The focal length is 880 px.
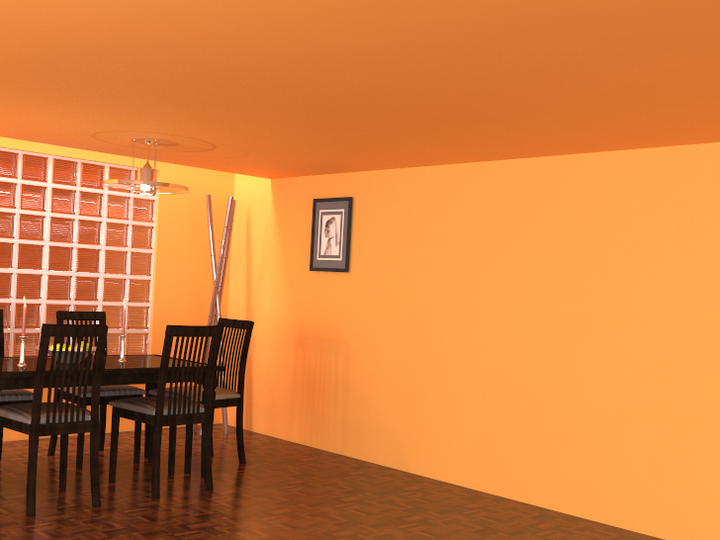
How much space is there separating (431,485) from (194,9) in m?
3.01

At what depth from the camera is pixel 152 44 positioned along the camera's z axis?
2.66 m

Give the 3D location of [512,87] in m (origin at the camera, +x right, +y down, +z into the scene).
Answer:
(0.51, -0.61, 2.92)

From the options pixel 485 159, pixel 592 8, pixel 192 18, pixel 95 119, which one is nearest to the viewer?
pixel 592 8

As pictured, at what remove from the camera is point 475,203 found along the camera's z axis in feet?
15.2

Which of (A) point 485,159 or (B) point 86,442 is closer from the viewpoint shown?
(A) point 485,159

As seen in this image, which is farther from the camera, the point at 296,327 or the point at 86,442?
the point at 296,327

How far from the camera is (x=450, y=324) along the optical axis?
15.4 feet

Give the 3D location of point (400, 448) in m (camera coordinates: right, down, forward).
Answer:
(0.23, 1.01, 4.93)

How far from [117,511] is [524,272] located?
2210 mm

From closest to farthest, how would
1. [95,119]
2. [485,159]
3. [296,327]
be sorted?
[95,119]
[485,159]
[296,327]

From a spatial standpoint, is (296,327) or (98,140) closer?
(98,140)

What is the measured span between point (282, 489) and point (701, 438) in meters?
2.00

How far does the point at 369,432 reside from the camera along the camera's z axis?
16.8ft

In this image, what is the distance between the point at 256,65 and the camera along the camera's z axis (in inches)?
112

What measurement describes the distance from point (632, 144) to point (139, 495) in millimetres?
2751

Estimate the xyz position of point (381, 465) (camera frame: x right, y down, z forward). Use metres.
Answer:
(0.12, 1.13, 5.03)

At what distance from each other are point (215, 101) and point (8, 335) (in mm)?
2553

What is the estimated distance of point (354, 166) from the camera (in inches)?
200

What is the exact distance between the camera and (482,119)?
3480 mm

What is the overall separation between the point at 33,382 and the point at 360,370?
195 cm

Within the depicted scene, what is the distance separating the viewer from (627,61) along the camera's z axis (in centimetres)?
252

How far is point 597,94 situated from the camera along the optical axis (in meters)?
2.94
